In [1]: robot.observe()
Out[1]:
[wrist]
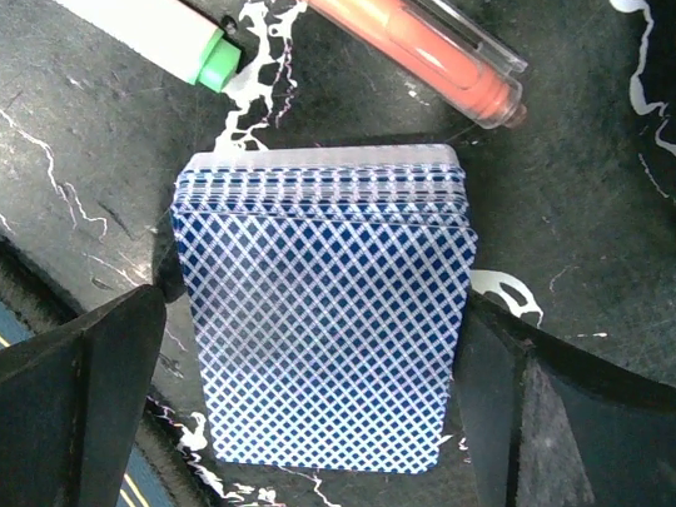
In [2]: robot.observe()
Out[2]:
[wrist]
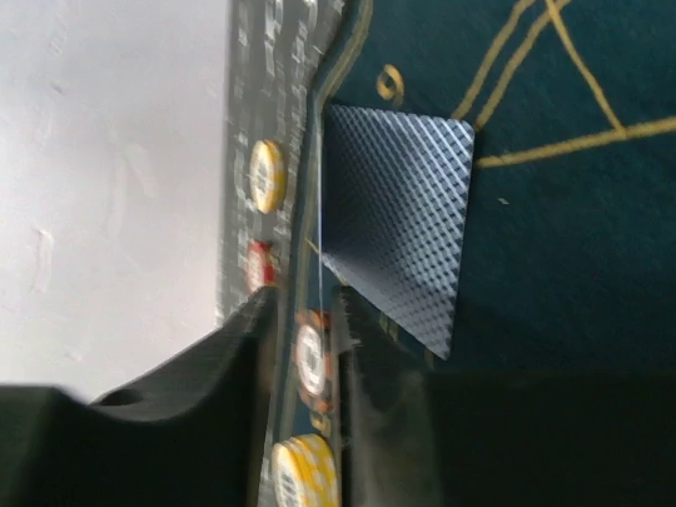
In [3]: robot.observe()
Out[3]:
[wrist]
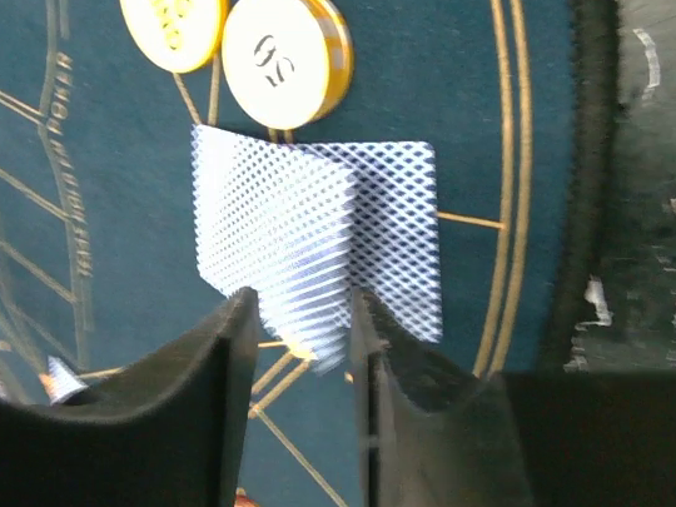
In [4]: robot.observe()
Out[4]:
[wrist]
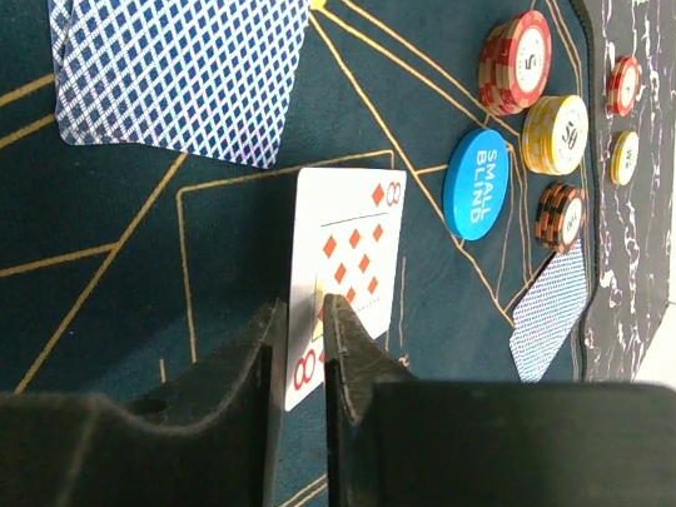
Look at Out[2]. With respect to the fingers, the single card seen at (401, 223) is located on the right.
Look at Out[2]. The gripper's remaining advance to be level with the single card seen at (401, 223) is 0.027 m.
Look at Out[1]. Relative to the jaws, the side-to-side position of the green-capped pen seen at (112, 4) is 0.035 m left.
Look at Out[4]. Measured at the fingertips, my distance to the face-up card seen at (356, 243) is 0.031 m.
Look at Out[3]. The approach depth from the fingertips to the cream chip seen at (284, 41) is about 0.059 m.
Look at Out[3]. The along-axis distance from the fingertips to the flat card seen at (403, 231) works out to 0.026 m.
